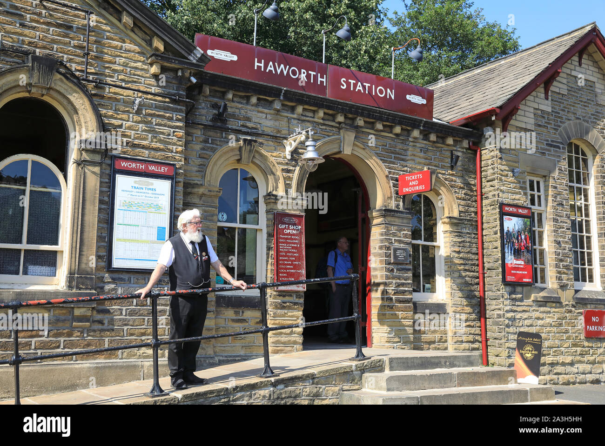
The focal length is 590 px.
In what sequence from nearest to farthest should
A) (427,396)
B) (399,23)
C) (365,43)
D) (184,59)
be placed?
(427,396)
(184,59)
(365,43)
(399,23)

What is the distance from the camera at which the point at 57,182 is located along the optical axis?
24.0 ft

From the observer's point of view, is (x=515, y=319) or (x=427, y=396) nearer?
(x=427, y=396)

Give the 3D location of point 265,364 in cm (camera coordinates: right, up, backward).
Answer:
(-40, -154, -638)

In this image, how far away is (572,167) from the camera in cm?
1277

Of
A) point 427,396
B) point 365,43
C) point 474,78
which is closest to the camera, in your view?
point 427,396

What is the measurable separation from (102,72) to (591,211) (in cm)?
1051

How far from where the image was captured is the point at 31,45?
23.0 ft

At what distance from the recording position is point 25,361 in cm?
489

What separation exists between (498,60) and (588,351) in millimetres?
7221

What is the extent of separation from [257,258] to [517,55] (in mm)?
8969

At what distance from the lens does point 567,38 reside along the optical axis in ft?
43.1

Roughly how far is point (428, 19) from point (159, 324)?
22836 mm

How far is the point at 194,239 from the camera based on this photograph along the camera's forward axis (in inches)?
239

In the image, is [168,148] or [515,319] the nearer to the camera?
[168,148]

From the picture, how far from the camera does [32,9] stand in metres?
7.07

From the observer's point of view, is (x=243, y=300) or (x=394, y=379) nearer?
(x=394, y=379)

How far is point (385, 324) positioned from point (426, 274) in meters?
1.54

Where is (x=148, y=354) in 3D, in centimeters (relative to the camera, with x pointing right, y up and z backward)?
(-190, -162, -725)

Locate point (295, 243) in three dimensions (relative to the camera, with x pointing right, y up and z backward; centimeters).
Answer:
(-11, -32, -917)

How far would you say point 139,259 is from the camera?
7.34 meters

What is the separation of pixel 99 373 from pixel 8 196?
7.77ft

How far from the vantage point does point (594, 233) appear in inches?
502
